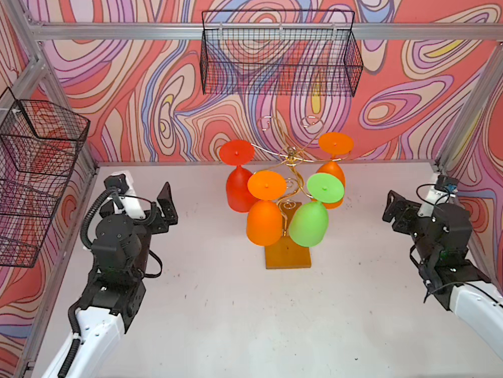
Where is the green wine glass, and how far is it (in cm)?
(308, 221), 80.4 cm
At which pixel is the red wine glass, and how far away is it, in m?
(238, 152), 0.787 m
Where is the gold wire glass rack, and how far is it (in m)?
(285, 254), 1.001 m
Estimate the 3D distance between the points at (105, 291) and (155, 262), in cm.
14.6
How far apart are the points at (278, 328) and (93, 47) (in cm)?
86.2
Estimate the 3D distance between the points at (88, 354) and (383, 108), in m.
1.025
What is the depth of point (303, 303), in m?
0.924
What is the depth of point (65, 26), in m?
0.914
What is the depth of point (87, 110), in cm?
111.6
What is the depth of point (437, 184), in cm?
72.7
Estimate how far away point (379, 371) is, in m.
0.827
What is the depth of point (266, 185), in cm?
73.1
